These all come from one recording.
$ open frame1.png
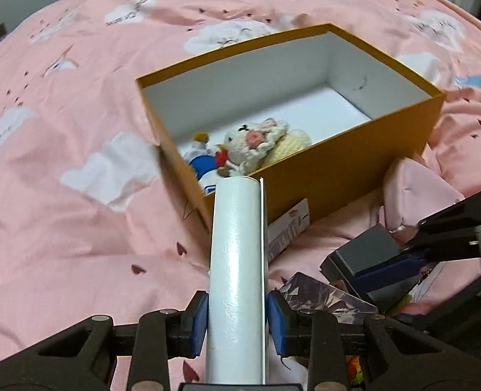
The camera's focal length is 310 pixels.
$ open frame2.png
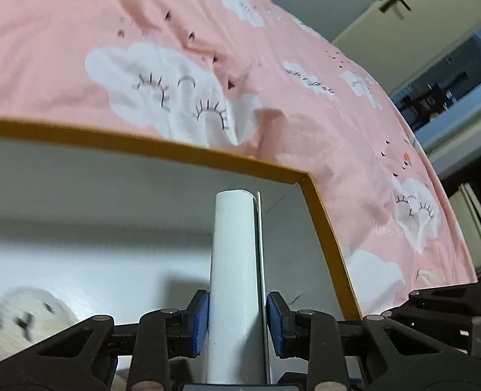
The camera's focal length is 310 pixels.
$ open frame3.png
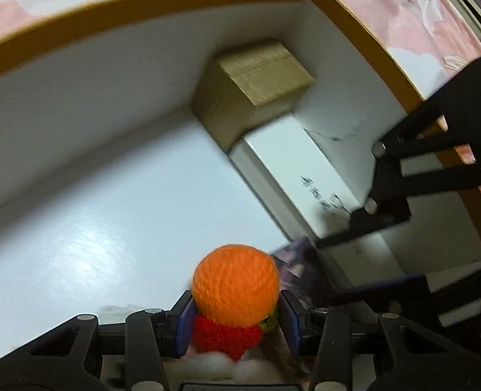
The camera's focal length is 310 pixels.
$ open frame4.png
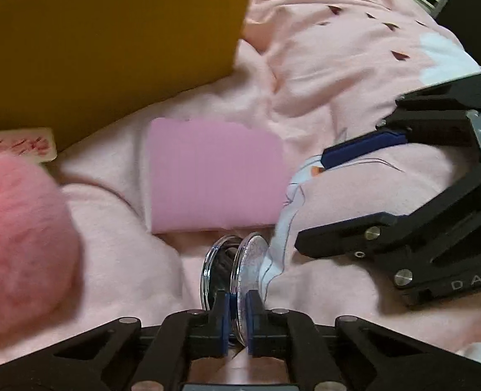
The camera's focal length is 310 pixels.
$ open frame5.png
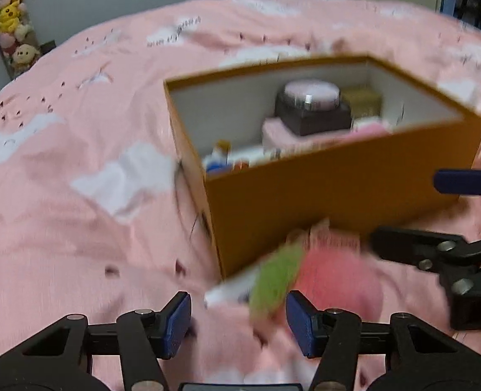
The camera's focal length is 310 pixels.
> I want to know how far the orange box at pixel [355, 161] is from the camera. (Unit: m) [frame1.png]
0.283 meters
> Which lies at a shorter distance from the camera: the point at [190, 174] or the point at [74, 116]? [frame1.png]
the point at [190, 174]
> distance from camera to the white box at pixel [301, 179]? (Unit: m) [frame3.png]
0.204 meters
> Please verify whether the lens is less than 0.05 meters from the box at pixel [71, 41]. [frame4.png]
no
